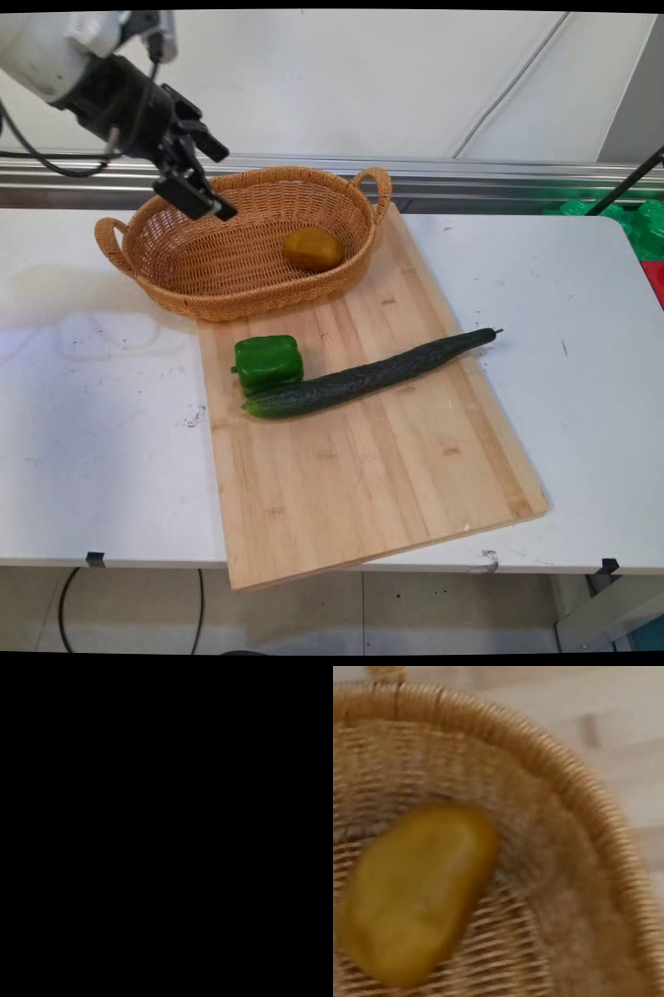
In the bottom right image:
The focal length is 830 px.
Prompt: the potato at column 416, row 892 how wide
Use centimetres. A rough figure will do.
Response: 6 cm.

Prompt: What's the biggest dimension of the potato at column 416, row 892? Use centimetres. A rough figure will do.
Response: 9 cm.

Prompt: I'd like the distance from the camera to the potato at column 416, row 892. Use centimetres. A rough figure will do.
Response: 37 cm.

